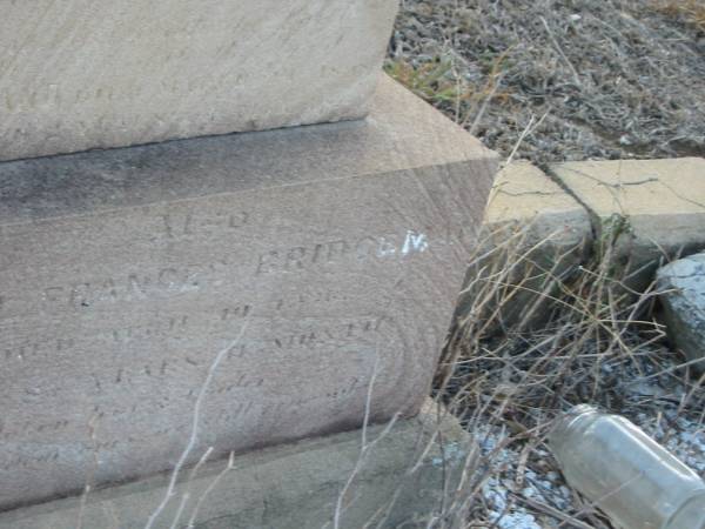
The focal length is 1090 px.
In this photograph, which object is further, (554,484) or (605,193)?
(605,193)

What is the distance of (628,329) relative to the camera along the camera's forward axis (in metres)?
2.79

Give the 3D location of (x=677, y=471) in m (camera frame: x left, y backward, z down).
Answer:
(-0.65, -2.19, 0.42)

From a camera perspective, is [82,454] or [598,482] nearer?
[82,454]

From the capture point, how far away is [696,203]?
2820 millimetres

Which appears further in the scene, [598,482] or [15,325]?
[598,482]

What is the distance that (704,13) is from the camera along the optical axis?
388cm

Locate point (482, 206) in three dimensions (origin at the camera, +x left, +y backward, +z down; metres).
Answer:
(-0.22, -1.82, -0.10)

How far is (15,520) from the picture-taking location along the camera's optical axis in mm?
1740

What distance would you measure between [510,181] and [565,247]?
234 millimetres

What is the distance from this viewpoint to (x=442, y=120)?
6.13 ft

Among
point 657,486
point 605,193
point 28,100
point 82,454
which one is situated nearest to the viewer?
point 28,100

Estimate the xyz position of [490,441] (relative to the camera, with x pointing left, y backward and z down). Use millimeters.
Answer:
(-302, -2385, 387)

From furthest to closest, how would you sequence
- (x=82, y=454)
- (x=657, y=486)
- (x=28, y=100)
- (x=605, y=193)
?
(x=605, y=193), (x=657, y=486), (x=82, y=454), (x=28, y=100)

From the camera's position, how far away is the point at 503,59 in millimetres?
3279

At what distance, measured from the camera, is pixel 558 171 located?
2.87 meters

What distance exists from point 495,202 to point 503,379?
420 mm

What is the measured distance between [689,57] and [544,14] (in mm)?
555

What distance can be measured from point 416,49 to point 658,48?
98cm

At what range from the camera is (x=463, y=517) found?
1.91 meters

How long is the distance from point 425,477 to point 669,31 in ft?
7.56

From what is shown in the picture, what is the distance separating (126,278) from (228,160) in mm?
230

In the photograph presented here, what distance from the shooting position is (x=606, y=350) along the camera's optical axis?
102 inches
